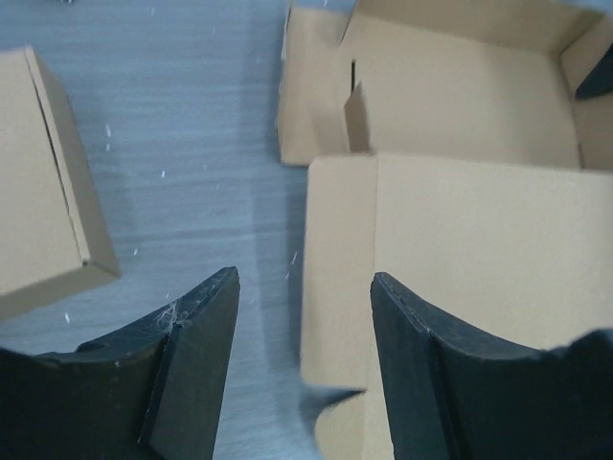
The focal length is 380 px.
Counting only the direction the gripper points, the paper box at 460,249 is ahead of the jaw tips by 0.083 metres.
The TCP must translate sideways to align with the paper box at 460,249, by 0.114 metres to the right.
